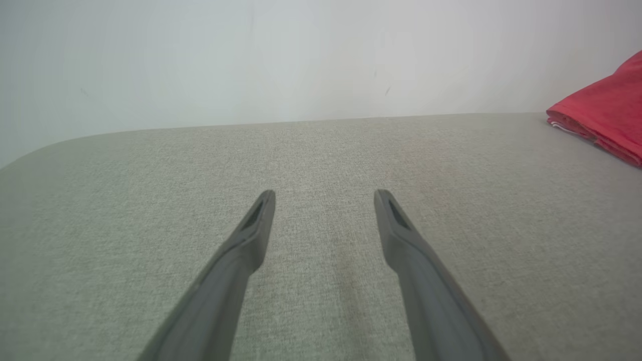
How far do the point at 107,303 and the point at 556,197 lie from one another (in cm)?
35.4

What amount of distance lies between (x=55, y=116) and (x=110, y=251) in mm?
496

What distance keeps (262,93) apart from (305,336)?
470 mm

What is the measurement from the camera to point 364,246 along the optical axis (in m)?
0.17

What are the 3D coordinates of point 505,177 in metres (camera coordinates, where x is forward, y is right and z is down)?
(0.236, 0.184, -0.014)

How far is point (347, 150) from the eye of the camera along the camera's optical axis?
0.901ft

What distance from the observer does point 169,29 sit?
1.319 ft

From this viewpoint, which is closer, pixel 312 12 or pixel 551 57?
pixel 312 12

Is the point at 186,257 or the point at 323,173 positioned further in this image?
the point at 323,173

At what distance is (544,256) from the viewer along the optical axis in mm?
165

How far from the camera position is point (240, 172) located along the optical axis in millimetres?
236

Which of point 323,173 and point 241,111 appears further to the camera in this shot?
point 241,111

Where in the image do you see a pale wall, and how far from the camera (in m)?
(301, 55), 0.464 m

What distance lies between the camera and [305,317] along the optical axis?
0.434 ft

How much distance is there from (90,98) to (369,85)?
548 millimetres

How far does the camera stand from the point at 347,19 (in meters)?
0.44

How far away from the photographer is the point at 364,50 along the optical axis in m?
0.48

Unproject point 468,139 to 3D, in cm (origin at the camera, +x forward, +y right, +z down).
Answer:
(30.8, 18.9, -6.7)
